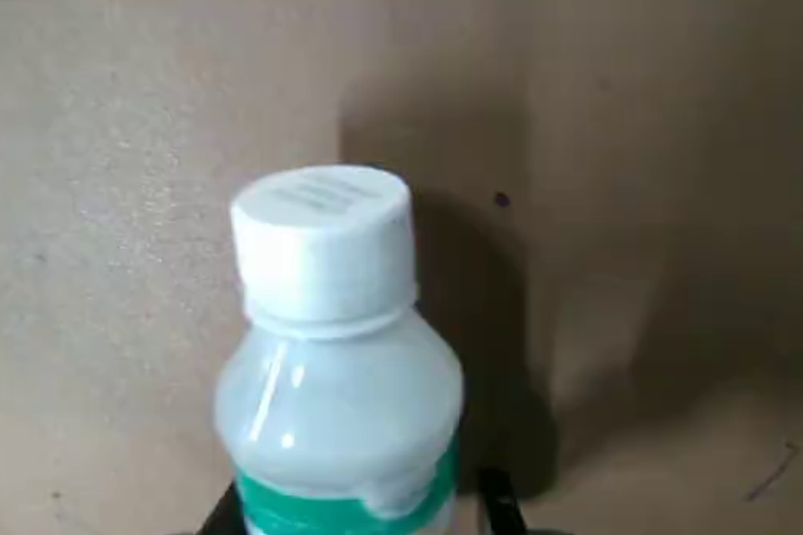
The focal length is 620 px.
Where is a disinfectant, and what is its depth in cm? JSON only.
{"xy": [339, 399], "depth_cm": 9.8}
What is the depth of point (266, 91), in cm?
11.4
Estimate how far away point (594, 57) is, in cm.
10.6
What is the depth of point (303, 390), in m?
0.10
